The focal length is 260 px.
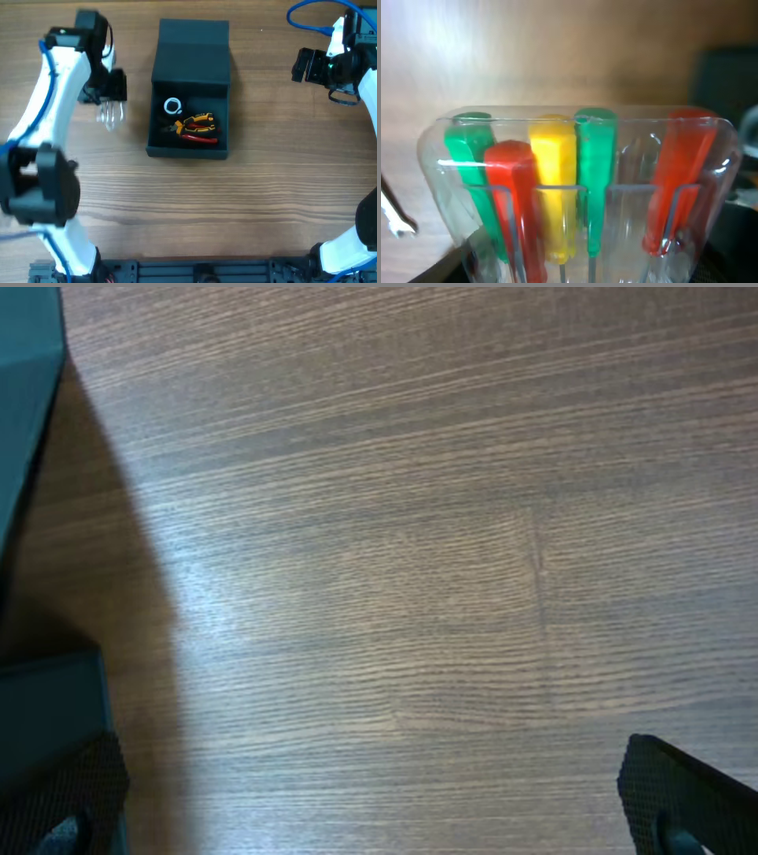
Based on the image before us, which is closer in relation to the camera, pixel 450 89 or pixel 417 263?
pixel 450 89

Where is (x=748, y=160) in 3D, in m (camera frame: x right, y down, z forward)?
(0.146, 0.015, 0.196)

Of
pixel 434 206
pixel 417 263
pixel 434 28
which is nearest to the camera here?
pixel 434 28

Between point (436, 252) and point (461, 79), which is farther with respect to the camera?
point (436, 252)

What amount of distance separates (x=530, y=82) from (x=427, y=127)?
0.091 m

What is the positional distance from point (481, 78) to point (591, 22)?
0.091 metres

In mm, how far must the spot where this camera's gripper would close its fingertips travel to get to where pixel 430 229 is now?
210

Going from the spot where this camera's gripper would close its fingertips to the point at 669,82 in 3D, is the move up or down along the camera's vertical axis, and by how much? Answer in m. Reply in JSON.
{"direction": "up", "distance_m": 0.080}

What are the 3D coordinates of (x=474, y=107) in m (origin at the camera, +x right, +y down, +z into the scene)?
(-0.073, -0.027, 0.204)

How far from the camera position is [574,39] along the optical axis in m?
0.185

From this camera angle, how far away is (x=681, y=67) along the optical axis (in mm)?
189

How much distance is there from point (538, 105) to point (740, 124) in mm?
164

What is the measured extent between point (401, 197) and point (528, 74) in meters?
0.160

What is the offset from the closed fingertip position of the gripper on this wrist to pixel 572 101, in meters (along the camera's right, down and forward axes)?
(-0.003, -0.065, 0.106)

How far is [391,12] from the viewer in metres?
0.183

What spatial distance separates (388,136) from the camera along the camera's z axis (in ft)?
0.706

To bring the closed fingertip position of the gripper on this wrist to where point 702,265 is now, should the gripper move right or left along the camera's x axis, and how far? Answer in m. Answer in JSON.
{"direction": "right", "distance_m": 0.028}

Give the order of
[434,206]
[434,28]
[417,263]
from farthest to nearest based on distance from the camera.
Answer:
[417,263] → [434,206] → [434,28]

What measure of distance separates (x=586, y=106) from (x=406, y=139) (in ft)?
0.488

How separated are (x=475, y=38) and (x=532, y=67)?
0.145ft

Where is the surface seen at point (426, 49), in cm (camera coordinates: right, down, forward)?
(-10.3, -6.6, 19.1)

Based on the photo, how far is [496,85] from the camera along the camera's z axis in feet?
0.650

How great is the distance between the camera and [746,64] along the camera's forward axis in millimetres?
185

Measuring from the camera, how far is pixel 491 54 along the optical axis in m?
0.190

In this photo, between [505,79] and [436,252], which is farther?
[436,252]

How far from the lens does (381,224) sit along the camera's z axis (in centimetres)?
24.6

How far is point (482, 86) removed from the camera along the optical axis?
0.652ft
